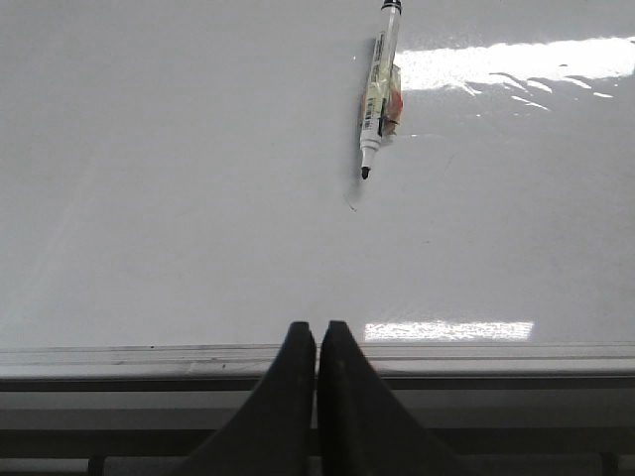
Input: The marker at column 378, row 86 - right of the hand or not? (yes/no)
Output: Yes
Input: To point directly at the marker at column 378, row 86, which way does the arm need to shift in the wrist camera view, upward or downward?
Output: Up
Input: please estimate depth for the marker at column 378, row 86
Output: Approx. 0.340 m
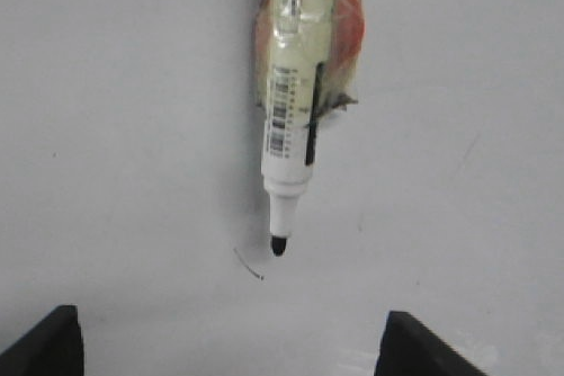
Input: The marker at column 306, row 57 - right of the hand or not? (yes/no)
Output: Yes
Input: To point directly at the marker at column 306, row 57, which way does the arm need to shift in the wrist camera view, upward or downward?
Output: Up
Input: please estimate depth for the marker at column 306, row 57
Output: Approx. 0.137 m
